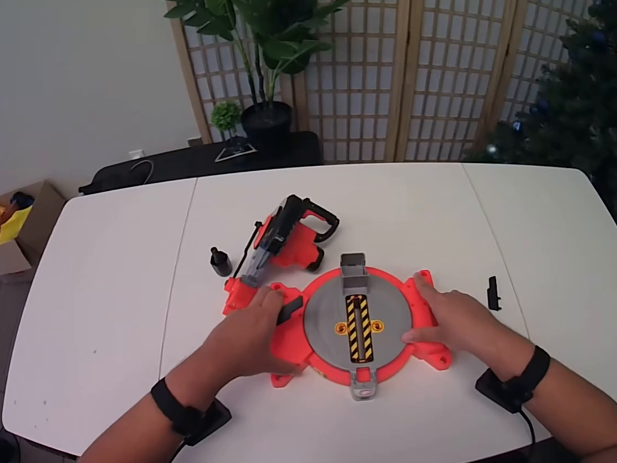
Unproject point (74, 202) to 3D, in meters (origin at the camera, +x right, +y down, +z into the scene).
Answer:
(-0.607, -0.087, 0.728)

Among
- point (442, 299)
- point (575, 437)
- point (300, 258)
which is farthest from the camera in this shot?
point (300, 258)

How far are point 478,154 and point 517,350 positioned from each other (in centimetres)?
110.6

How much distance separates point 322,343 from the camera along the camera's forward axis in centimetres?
44.2

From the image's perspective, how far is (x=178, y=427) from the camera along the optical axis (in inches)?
12.09

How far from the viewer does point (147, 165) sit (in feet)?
4.164

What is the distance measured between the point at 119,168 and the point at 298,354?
125.8 centimetres

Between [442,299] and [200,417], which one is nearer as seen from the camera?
[200,417]

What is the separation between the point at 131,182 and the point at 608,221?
1549 mm

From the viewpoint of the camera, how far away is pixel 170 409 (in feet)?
0.995

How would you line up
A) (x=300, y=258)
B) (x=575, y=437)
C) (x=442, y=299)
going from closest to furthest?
(x=575, y=437), (x=442, y=299), (x=300, y=258)

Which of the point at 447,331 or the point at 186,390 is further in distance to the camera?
the point at 447,331

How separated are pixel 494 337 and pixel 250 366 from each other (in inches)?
11.09

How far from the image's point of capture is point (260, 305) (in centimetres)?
41.4

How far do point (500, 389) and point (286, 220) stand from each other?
1.185ft

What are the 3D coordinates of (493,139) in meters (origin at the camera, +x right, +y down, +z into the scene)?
(0.738, -0.388, 1.195)

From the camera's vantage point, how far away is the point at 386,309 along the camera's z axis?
0.466 metres

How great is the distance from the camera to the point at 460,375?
1.402ft

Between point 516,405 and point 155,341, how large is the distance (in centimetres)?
54.2

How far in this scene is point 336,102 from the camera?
1264mm

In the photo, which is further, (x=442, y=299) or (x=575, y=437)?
(x=442, y=299)

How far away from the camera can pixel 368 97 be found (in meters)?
1.240

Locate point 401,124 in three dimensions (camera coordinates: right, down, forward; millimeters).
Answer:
(372, -444, 1309)
